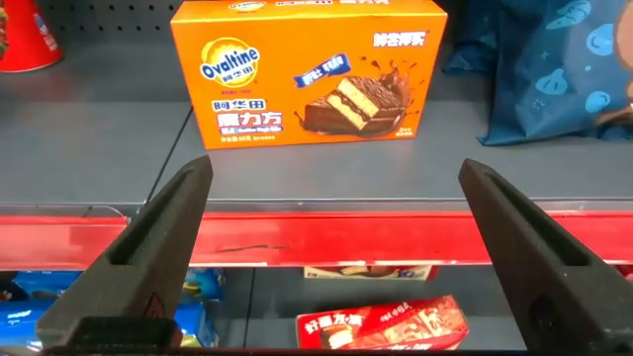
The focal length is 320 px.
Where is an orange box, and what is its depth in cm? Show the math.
Pixel: (308, 68)
Endpoints: (184, 75), (431, 75)
Span in pixels = 431 - 184 = 247 px
Physical span ≈ 18.7 cm
Depth = focal length · physical span / span in pixels = 320 · 18.7 / 247 = 24.2 cm
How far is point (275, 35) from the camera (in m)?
0.212
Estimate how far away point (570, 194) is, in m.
0.237
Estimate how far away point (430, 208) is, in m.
0.232
